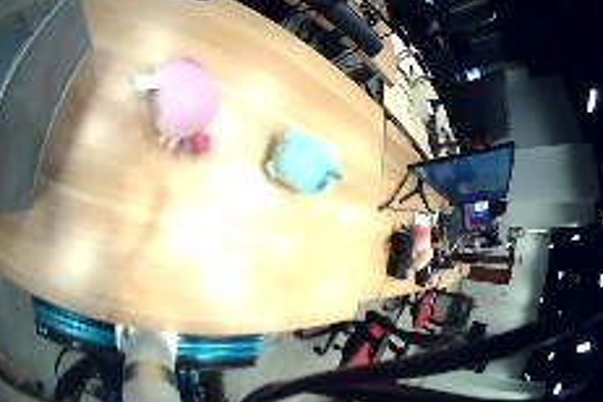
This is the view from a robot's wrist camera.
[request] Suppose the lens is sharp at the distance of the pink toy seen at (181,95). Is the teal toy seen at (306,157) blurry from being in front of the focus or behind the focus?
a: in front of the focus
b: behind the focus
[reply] b
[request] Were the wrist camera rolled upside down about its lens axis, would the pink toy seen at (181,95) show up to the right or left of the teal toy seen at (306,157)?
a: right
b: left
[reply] a
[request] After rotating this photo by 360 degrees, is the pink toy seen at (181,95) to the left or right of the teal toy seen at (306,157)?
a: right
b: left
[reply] b
